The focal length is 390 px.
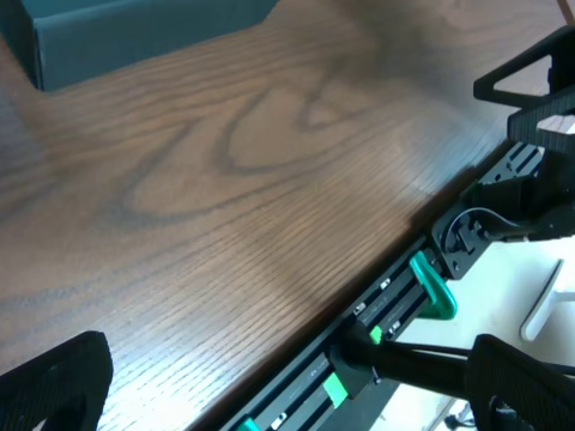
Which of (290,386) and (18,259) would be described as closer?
(18,259)

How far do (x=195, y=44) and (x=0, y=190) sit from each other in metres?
0.191

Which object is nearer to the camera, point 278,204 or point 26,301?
point 26,301

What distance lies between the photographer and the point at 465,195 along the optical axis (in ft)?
1.464

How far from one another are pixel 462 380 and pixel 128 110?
29.9 cm

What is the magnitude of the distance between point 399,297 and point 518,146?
31.8 cm

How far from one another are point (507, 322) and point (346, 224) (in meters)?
1.812

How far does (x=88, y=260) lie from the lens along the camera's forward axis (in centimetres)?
26.6

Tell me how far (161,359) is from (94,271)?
79 millimetres

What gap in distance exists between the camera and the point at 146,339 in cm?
27.7

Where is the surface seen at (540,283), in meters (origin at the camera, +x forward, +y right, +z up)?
(2.052, 1.343, -0.359)

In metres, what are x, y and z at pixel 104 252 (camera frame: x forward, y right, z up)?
(0.273, -0.129, -0.026)

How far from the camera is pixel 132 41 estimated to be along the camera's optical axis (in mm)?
270

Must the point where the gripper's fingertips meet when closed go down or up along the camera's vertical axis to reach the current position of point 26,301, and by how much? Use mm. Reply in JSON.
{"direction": "down", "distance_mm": 21}

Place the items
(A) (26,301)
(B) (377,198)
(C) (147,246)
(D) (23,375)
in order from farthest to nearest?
(B) (377,198) > (C) (147,246) > (A) (26,301) > (D) (23,375)

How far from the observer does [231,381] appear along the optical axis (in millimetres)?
304

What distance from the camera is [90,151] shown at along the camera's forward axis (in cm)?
27.8

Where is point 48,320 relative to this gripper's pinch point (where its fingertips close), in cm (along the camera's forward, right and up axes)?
(15.4, -15.3, -3.4)

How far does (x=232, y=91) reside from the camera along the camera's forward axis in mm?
347

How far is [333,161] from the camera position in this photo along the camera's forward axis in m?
0.394

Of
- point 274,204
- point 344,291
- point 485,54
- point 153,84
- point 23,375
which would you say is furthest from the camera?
point 485,54

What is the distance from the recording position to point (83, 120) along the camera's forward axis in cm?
27.9

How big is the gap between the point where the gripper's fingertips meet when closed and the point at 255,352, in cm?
23.8

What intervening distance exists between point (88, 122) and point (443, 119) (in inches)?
16.32

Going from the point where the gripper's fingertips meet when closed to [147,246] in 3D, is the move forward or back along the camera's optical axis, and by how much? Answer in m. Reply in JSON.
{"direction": "forward", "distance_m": 0.193}

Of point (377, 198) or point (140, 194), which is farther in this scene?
point (377, 198)

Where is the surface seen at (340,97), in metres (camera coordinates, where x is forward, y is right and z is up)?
(0.413, 0.056, 0.125)
